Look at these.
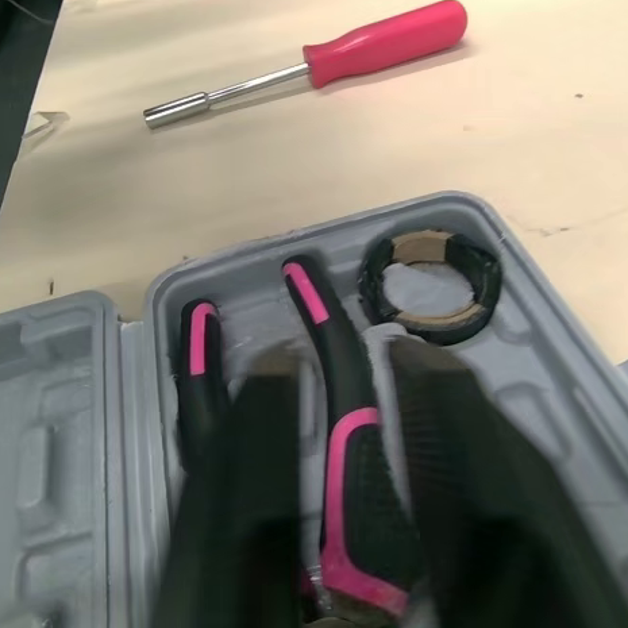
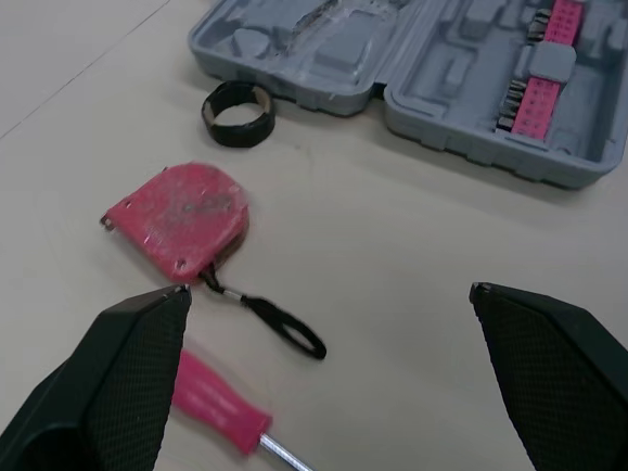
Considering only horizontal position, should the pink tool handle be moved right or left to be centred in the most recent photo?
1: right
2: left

1: right

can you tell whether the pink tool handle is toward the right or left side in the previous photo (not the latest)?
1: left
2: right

2: right

